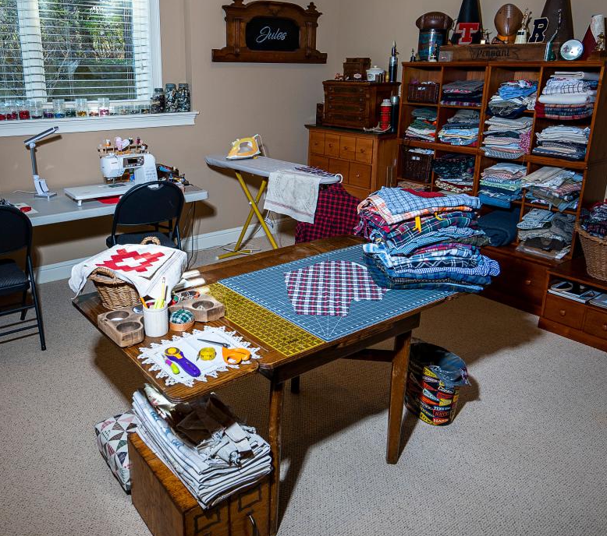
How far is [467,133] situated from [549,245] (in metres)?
0.91

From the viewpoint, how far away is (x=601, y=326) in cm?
338

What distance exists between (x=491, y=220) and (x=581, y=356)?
46.9 inches

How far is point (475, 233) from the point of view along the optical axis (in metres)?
2.25

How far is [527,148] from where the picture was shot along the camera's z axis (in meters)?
3.83

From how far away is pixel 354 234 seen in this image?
2.74 m

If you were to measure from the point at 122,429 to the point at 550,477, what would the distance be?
1659mm

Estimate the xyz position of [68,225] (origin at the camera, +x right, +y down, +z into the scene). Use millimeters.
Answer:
(-1619, -292, 4223)

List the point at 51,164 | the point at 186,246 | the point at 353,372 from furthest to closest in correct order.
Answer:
the point at 186,246 → the point at 51,164 → the point at 353,372

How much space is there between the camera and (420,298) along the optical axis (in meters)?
2.09

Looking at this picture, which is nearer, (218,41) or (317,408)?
(317,408)

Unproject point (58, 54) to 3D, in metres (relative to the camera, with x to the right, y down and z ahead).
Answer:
(-1.58, -1.38, 3.99)

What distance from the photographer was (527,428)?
8.84 ft

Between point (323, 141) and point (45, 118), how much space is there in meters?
2.10

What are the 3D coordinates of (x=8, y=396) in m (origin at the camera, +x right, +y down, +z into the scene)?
(-1.36, 0.59, 2.82)

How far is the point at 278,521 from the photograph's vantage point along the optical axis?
6.89 feet

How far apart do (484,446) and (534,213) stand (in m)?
1.84

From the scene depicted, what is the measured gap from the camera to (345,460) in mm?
2447

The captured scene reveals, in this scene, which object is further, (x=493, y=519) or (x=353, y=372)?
(x=353, y=372)

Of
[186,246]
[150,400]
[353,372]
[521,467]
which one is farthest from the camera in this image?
[186,246]

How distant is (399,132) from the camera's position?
454 cm

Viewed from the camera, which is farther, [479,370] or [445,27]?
[445,27]

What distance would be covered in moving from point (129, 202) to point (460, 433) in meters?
2.15
